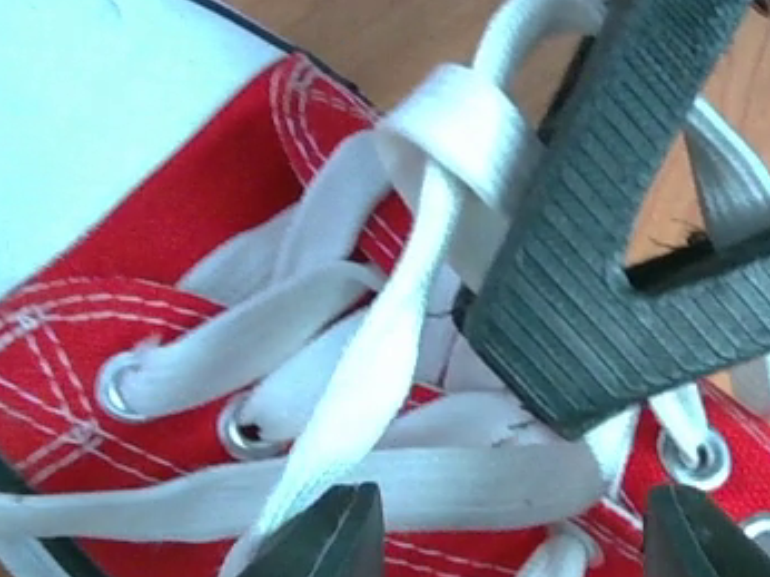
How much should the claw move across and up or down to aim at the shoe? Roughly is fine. 5 centimeters to the left / 1 centimeter up.
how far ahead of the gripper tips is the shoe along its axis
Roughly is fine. 4 centimeters.
